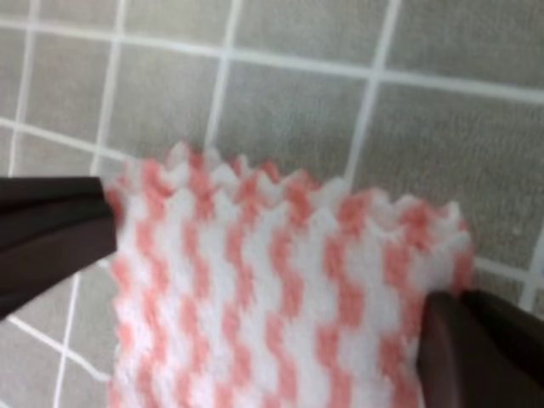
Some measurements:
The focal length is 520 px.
Prompt: Which one is more in the foreground, pixel column 472, row 57 or pixel column 126, row 379?
Response: pixel column 472, row 57

Prompt: I want to know how far pixel column 317, row 27 is from the camera. (in mm)
Response: 134

Prompt: depth of pixel column 317, row 70
(in mm)
Response: 135

Prompt: How far from the camera would you say pixel column 359, row 235 is? (in mm)
Response: 120

Prompt: Can you tell if pixel column 394, row 120 is more than 290 mm away from the camera?
Response: no

Prompt: What's the spatial distance between pixel column 393, row 121 and pixel column 472, row 57? (in mm)
Response: 21

